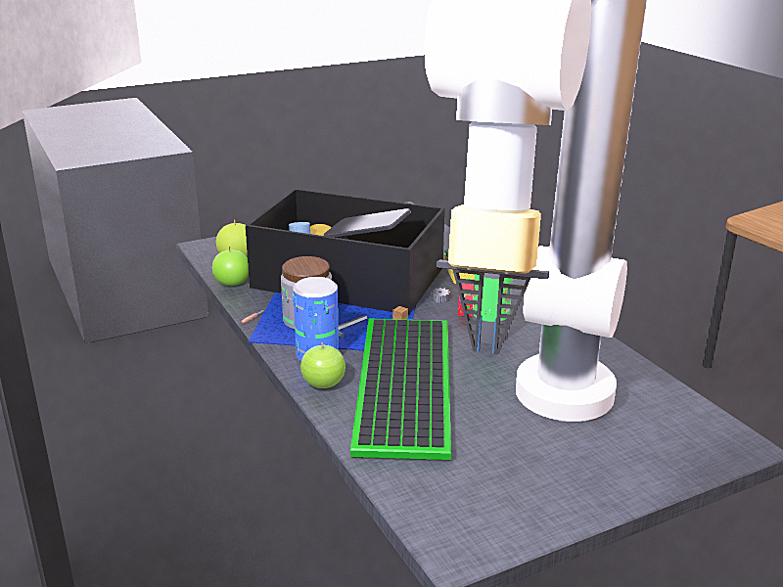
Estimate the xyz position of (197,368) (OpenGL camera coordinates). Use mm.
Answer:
(-567, -219, -2622)

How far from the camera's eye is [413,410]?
4.036 ft

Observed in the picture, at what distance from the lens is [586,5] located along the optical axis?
0.763 meters

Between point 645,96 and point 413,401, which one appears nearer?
point 413,401

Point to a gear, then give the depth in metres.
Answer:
(439, 295), 1.553 metres

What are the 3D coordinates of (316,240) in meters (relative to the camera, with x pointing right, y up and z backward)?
(-0.126, 0.090, -1.514)

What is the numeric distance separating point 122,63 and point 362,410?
17.555 feet

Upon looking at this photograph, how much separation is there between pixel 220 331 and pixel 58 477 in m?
0.779

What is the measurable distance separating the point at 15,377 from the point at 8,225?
10.625 ft

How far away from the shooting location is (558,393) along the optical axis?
1240 mm

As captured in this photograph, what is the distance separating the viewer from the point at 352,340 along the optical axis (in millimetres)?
1435

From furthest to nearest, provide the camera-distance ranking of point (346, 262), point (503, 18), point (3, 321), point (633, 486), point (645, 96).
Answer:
point (645, 96) > point (346, 262) > point (633, 486) > point (503, 18) > point (3, 321)

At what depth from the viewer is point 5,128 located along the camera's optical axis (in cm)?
479.7

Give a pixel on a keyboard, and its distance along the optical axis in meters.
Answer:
[403,391], 1.277 meters

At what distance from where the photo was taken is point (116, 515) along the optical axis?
80.64 inches

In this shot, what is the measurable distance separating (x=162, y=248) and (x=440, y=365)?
1612mm

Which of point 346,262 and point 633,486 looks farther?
point 346,262

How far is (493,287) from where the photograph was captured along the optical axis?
1.388 metres

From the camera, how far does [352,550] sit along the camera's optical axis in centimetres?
195.1
